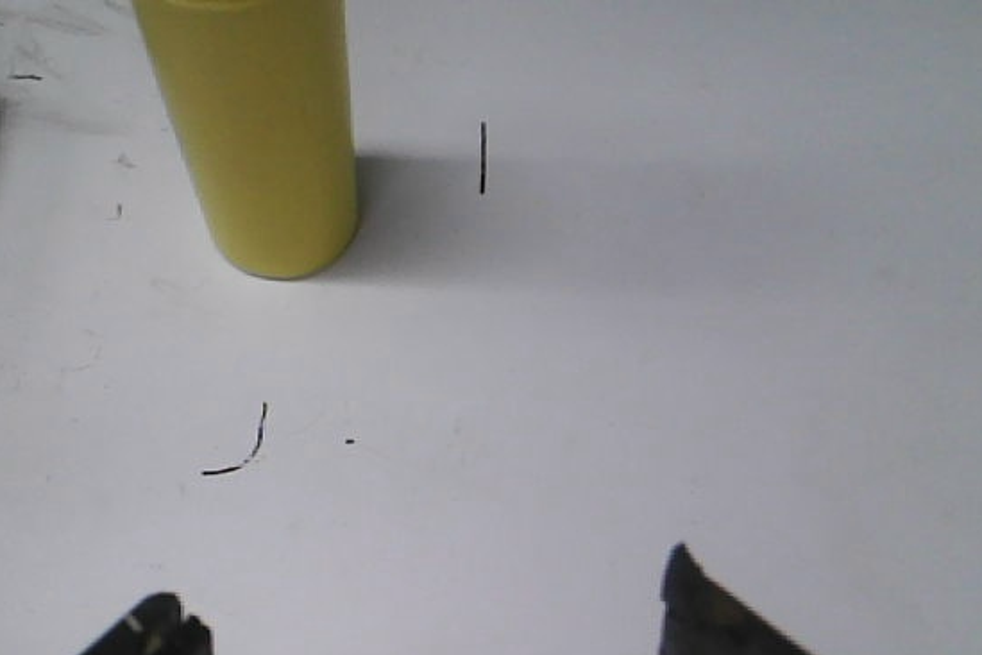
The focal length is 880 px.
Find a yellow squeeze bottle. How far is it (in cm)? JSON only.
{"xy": [249, 70], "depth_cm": 26.0}
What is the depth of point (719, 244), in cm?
37.9
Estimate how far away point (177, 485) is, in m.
0.331
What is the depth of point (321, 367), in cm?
35.2
